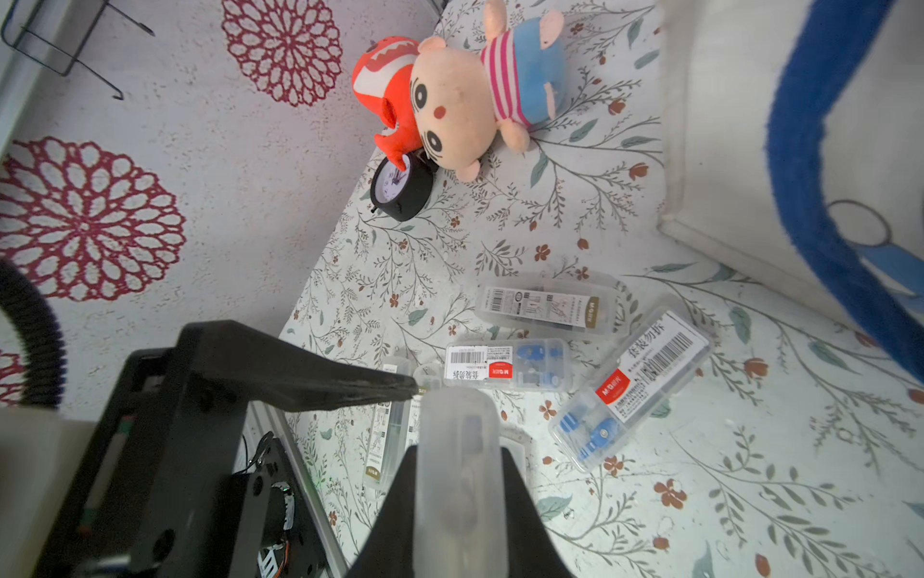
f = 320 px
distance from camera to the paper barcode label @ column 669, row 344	0.225 m
